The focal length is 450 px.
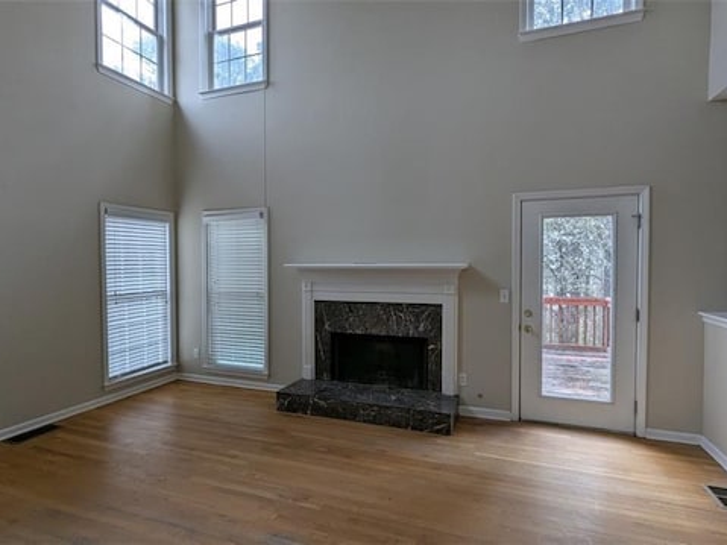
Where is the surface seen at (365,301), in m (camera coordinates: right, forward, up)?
(0.02, 4.54, -0.29)

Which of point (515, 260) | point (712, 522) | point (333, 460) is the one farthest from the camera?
point (515, 260)

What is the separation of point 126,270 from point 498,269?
12.5 feet

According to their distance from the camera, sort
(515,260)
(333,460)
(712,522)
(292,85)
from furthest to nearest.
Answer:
1. (292,85)
2. (515,260)
3. (333,460)
4. (712,522)

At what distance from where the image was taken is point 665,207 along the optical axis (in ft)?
11.8

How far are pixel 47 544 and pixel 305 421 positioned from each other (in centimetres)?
207

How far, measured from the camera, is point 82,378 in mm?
4400

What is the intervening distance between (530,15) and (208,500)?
452 centimetres

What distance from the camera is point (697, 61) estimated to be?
3.51 m

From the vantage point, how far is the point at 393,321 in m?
4.44

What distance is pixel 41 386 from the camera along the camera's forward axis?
4017mm

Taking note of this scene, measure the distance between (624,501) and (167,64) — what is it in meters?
6.02

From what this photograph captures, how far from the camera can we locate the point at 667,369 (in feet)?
12.0

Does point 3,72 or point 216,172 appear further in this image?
point 216,172

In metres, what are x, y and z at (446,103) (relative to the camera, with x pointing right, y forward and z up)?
(0.78, 4.24, 1.57)

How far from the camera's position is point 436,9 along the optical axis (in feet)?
13.9

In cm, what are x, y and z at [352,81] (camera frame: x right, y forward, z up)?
(-11, 458, 193)

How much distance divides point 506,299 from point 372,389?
153cm

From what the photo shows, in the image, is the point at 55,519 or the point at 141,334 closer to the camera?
the point at 55,519

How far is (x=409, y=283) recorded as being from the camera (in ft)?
14.2

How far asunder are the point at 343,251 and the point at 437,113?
63.8 inches

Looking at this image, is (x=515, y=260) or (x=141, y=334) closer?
(x=515, y=260)

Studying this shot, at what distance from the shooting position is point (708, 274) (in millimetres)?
3511
